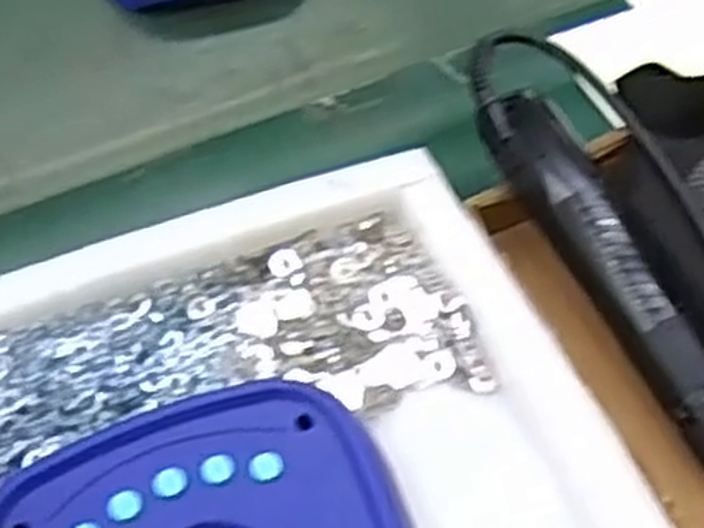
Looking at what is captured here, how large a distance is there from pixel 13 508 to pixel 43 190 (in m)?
0.216

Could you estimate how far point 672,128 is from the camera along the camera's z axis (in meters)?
0.514

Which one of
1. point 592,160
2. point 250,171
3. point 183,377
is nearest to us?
point 183,377

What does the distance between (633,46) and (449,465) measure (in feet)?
0.869

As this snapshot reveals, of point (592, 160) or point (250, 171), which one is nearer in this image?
point (592, 160)

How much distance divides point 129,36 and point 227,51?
0.060m

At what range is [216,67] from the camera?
1.954 ft

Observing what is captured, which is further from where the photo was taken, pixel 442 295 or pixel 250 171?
pixel 250 171

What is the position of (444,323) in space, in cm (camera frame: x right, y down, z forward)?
(4.1, 2.7, 46.4)

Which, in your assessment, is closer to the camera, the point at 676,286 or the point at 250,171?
the point at 676,286

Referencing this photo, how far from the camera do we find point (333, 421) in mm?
396

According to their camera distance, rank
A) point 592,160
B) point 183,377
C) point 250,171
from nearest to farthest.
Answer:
point 183,377
point 592,160
point 250,171

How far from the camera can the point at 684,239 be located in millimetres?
461

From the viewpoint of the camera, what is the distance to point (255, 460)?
0.384m

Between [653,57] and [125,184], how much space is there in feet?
0.946

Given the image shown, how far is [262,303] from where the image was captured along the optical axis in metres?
0.463

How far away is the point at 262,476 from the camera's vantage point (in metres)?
0.383

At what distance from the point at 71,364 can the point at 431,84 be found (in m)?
0.253

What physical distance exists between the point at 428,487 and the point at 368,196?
0.463ft

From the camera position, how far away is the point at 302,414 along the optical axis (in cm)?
39.7

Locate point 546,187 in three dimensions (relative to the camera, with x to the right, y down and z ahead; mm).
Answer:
(90, -35, 481)

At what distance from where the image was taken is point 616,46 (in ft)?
1.866

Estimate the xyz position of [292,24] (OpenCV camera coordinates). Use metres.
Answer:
(-0.036, -0.143, 0.619)
